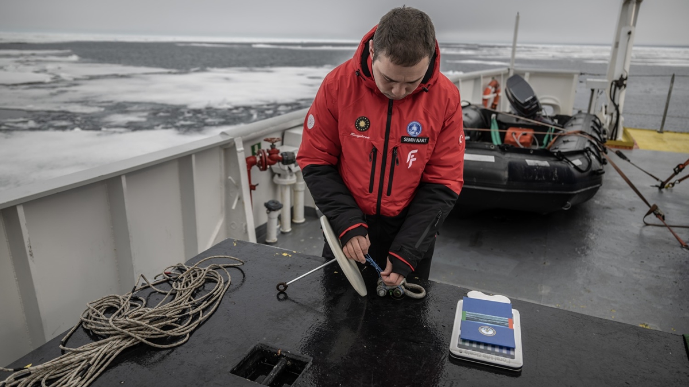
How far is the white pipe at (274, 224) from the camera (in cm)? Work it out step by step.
Edge pixels: (274, 210), (271, 243)
Actual size ≈ 25.1 cm
Apparent size = √((274 − 271)² + (243 − 210)²) = 33 px
Focal length ≈ 430 px
Depth = focal length × actual size ÷ apparent size = 430 × 25.1 ÷ 33 = 327.1 cm
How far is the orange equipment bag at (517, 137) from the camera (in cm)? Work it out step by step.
Edge pixels: (504, 137), (533, 137)
Actual size ≈ 33.7 cm
Apparent size = 533 − 504 = 29 px
Depth = focal length × actual size ÷ apparent size = 430 × 33.7 ÷ 29 = 499.7 cm
